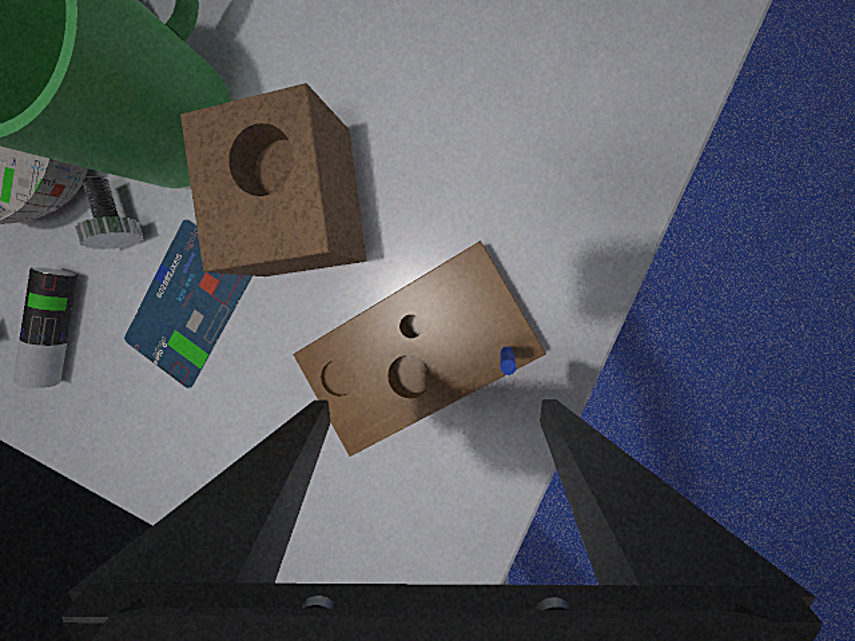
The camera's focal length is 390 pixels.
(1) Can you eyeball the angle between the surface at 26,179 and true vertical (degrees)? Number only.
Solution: 90
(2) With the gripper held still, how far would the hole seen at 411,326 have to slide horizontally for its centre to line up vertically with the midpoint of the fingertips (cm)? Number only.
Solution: 3.1
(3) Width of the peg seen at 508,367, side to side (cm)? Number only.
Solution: 0.6
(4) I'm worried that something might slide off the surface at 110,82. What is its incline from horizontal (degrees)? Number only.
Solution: 87
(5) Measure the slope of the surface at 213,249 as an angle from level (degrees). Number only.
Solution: 0
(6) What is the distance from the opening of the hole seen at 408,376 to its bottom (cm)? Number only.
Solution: 1.2
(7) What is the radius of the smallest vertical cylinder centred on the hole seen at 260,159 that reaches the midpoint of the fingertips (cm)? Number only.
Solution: 12.3
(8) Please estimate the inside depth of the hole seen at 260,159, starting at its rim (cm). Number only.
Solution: 1.8
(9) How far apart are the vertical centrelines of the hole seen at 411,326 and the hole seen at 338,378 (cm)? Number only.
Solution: 4.6
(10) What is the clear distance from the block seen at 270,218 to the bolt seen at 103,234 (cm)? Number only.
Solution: 6.7
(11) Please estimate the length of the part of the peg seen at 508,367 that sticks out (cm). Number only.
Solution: 3.9
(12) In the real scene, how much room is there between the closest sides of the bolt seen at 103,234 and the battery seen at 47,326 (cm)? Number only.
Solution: 2.8
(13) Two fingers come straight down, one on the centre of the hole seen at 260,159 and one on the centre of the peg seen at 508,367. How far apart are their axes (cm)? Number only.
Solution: 13.3
